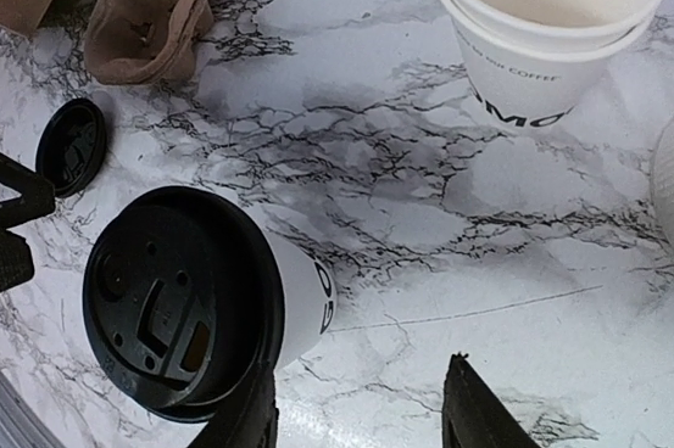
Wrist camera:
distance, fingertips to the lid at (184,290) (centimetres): 6.4
